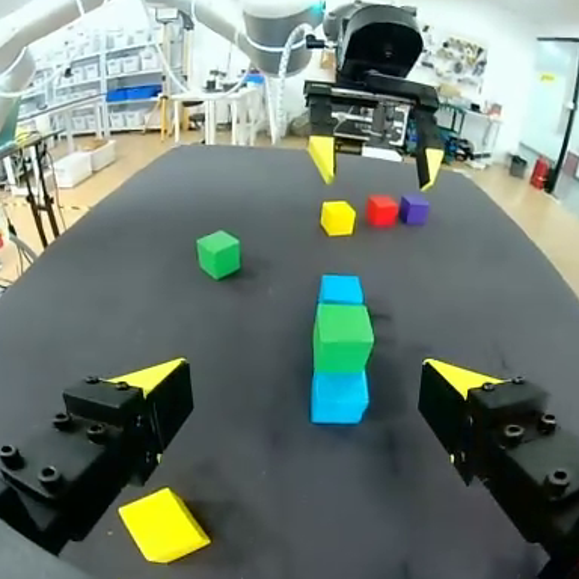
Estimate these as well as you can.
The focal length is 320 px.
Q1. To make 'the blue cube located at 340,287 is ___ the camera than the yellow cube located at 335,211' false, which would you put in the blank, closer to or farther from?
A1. farther from

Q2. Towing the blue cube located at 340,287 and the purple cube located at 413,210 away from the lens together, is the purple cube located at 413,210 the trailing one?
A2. no

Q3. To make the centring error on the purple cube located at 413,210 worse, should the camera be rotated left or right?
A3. left

